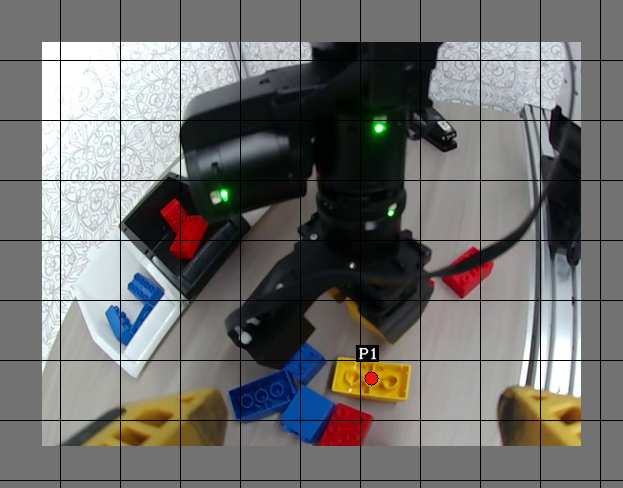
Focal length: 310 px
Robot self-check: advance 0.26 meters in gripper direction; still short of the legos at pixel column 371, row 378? Nope
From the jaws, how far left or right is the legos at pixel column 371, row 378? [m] Right by 0.012 meters
